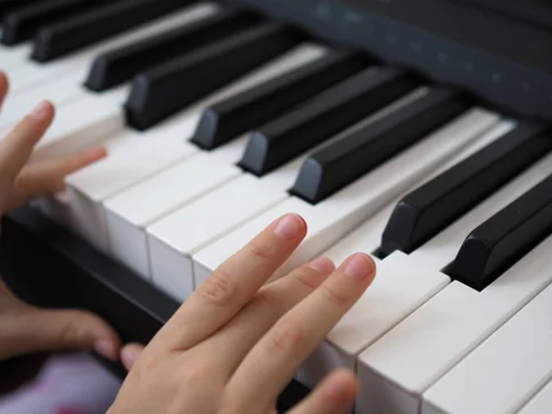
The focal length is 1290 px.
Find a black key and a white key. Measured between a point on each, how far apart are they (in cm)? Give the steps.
Black key: at (463, 187), depth ≈ 46.6 cm
White key: at (351, 196), depth ≈ 47.3 cm
Difference in the image plane ≈ 4.0 cm
Depth difference = 47.3 − 46.6 = 0.7 cm
Distance = √(difference in the image plane² + depth difference²) = √(4.0² + 0.7²) = 4.1 cm
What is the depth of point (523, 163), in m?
0.49
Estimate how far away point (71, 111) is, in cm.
53.7
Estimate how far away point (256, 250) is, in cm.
42.7
